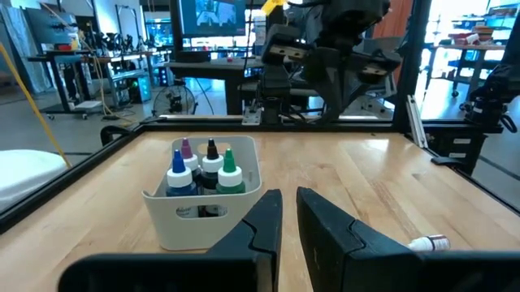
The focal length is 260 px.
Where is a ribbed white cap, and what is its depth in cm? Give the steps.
Position in the image: (230, 178)
Opposite edges: (217, 177), (241, 176)
Size in pixels = √((241 - 217)² + (177 - 176)²) = 24 px
Real size ≈ 2.6 cm
Depth = focal length × real size / size in pixels = 260 × 2.6 / 24 = 28.2 cm
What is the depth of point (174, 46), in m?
1.195
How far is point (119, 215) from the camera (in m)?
0.390
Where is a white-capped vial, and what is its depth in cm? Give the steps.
Position in the image: (434, 242)
Opposite edges: (408, 244), (448, 242)
Size in pixels = √((448 - 408)² + (244 - 242)²) = 40 px
Real size ≈ 4.6 cm
Depth = focal length × real size / size in pixels = 260 × 4.6 / 40 = 29.9 cm
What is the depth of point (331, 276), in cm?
6.9
